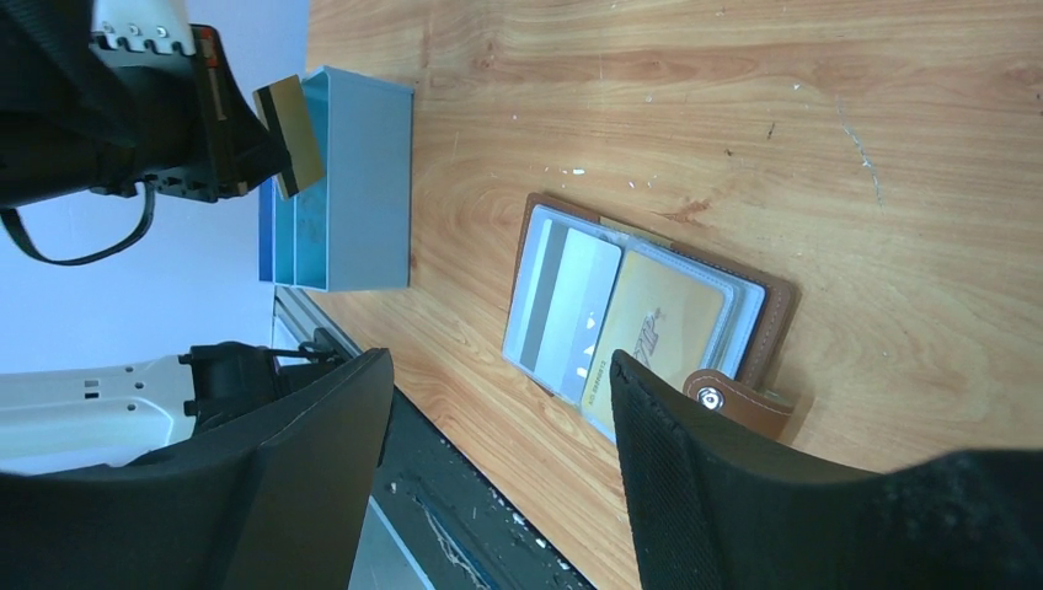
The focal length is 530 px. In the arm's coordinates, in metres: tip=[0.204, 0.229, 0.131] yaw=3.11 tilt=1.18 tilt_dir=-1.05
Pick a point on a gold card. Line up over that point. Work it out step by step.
Gold card: pixel (664, 307)
Spot straight below the gripper: (705, 347)
Error right in the image ~ -0.019 m
Error up in the image ~ 0.015 m
Image right, in the arm's axes = (cos(yaw), sin(yaw)) = (cos(3.11), sin(3.11)) = (-1.000, 0.032)
Image up, in the arm's axes = (-sin(yaw), cos(yaw)) = (-0.032, -1.000)
Move = error right * image right + error up * image up = -0.019 * (-1.000, 0.032) + 0.015 * (-0.032, -1.000) = (0.019, -0.016) m
Goal = tip + move = (0.204, 0.229) + (0.019, -0.016) = (0.223, 0.213) m
Distance to move = sqrt(0.019**2 + (-0.016)**2) = 0.025 m
Lined up before the move (within 0.02 m)? 0.025 >= 0.02, so no
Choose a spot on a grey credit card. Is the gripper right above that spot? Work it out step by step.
Grey credit card: pixel (570, 261)
Spot straight below the gripper: (705, 347)
Error right in the image ~ -0.077 m
Error up in the image ~ 0.041 m
Image right, in the arm's axes = (cos(yaw), sin(yaw)) = (cos(3.11), sin(3.11)) = (-1.000, 0.032)
Image up, in the arm's axes = (-sin(yaw), cos(yaw)) = (-0.032, -1.000)
Move = error right * image right + error up * image up = -0.077 * (-1.000, 0.032) + 0.041 * (-0.032, -1.000) = (0.076, -0.043) m
Goal = tip + move = (0.204, 0.229) + (0.076, -0.043) = (0.280, 0.186) m
Distance to move = sqrt(0.076**2 + (-0.043)**2) = 0.087 m
Lined up (within 0.02 m)? 0.087 >= 0.02, so no
